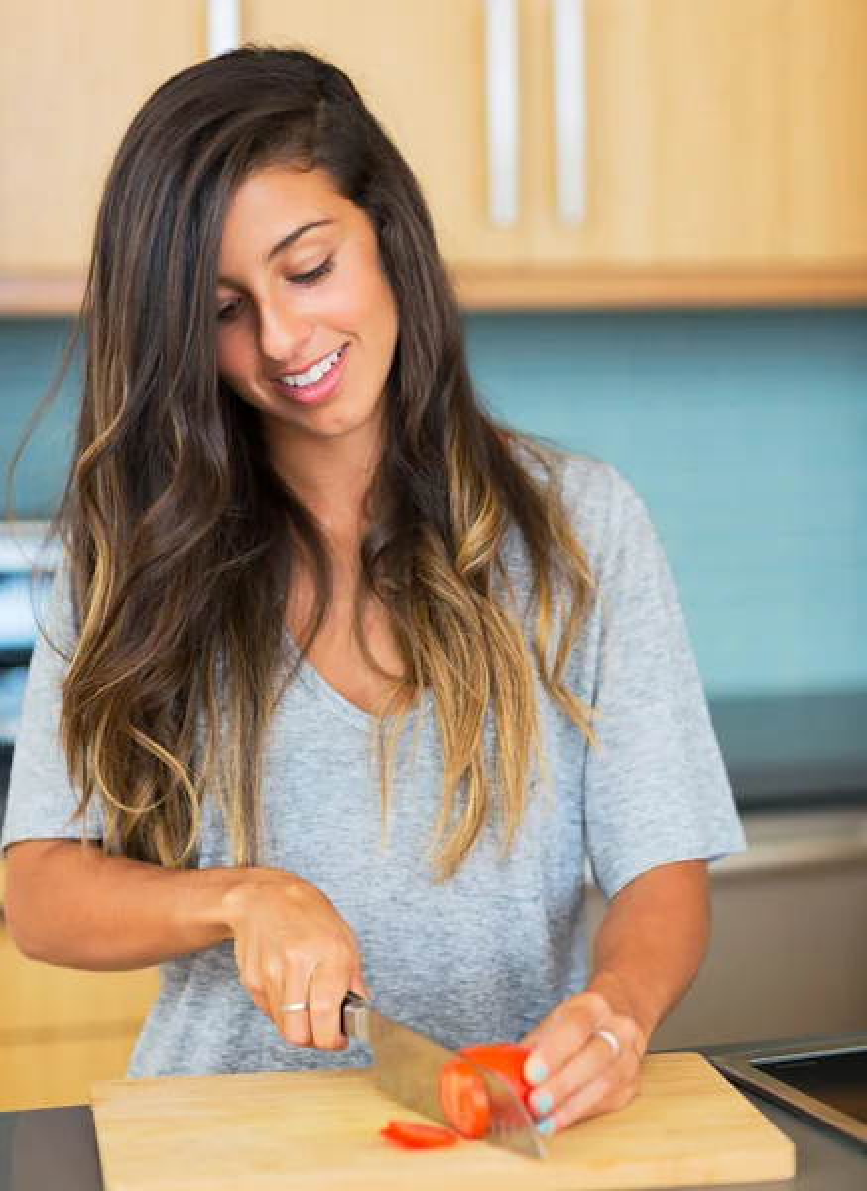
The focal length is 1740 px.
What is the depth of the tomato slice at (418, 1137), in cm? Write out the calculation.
Edge pixels: (379, 1132), (458, 1140)
Physical size ≈ 4.9 cm
Size in pixels = sqrt((458 - 379)^2 + (1140 - 1132)^2) = 79 px
Distance from the camera = focal length * physical size / size in pixels = 1740 * 4.9 / 79 = 107.9 cm
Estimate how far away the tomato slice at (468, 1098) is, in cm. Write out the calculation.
Edge pixels: (460, 1057), (469, 1140)
Physical size ≈ 5.1 cm
Size in pixels = sqrt((469 - 460)^2 + (1140 - 1057)^2) = 83 px
Distance from the camera = focal length * physical size / size in pixels = 1740 * 5.1 / 83 = 106.9 cm
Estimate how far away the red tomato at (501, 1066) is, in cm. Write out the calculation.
Edge pixels: (461, 1049), (528, 1102)
Physical size ≈ 5.4 cm
Size in pixels = sqrt((528 - 461)^2 + (1102 - 1049)^2) = 85 px
Distance from the camera = focal length * physical size / size in pixels = 1740 * 5.4 / 85 = 110.5 cm
